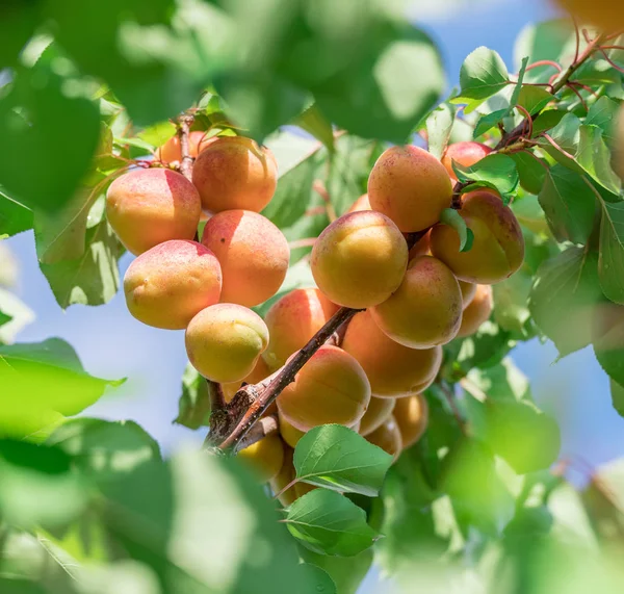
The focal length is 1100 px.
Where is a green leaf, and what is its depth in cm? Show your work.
Position in the image: (567, 299)
Edges: (561, 356), (572, 248)
Size in pixels = sqrt((572 - 561)^2 + (356 - 248)^2) = 109 px
True size ≈ 5.8 cm
Depth = focal length * true size / size in pixels = 1100 * 5.8 / 109 = 58.5 cm
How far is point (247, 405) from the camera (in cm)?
48.6
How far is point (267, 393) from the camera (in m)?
0.486
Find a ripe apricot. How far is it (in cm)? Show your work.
Position in the image: (359, 259)
Edges: (327, 295), (392, 223)
Size in pixels = sqrt((392 - 327)^2 + (295 - 223)^2) = 97 px
True size ≈ 4.4 cm
Depth = focal length * true size / size in pixels = 1100 * 4.4 / 97 = 49.9 cm
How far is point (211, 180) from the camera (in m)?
0.542
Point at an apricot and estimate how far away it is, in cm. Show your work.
Position in the image: (172, 284)
Edges: (128, 306), (217, 260)
Size in pixels = sqrt((217 - 128)^2 + (306 - 260)^2) = 100 px
True size ≈ 4.5 cm
Depth = focal length * true size / size in pixels = 1100 * 4.5 / 100 = 49.5 cm
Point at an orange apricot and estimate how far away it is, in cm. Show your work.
Position in the image: (390, 359)
Edges: (346, 331), (430, 384)
Size in pixels = sqrt((430 - 346)^2 + (384 - 331)^2) = 99 px
True size ≈ 4.8 cm
Depth = focal length * true size / size in pixels = 1100 * 4.8 / 99 = 53.3 cm
